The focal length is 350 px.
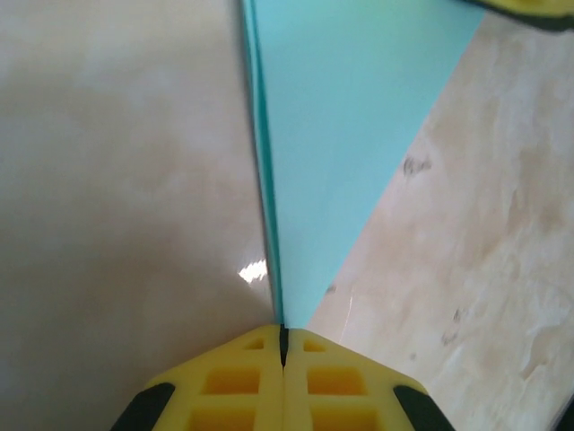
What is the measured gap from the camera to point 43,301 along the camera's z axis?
6.5 centimetres

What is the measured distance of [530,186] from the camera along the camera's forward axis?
0.164m

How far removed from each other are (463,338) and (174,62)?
0.152m

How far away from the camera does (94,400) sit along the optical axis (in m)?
0.072

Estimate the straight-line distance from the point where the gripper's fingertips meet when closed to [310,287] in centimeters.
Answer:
1.8

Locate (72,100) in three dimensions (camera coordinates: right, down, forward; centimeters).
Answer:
(-3.7, -2.1, 6.2)

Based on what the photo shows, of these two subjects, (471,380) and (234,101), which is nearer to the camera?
(234,101)

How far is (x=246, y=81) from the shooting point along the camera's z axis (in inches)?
3.14

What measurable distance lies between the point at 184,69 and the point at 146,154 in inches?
0.76

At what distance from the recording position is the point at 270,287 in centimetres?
9.2

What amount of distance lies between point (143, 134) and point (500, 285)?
0.542ft

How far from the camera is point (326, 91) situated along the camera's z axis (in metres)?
0.092

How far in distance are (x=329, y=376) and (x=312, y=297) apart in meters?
0.030

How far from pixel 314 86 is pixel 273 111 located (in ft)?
0.046

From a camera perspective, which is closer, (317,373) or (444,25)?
(317,373)

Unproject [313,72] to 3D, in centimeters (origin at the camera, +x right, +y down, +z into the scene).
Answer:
(0.8, -3.7, 8.9)

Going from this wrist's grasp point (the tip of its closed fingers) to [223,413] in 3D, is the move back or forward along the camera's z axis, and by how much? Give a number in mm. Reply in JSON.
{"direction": "back", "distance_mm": 35}

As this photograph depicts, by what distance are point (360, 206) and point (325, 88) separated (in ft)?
0.117

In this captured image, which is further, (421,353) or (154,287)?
(421,353)

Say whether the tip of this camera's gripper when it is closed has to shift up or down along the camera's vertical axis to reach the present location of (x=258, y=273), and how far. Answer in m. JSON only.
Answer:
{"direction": "up", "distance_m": 0.020}

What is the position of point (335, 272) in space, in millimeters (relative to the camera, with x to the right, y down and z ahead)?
(16, 16, 104)

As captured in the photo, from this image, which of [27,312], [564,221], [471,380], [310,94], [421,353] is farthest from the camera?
[564,221]

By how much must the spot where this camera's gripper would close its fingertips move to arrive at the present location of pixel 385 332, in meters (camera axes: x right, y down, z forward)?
(0.035, 0.005, 0.027)

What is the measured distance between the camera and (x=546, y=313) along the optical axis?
0.198 m

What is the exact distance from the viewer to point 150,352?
77 mm

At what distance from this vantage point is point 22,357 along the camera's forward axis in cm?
6.4

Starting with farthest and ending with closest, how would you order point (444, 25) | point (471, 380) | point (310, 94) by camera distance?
point (471, 380) > point (444, 25) > point (310, 94)
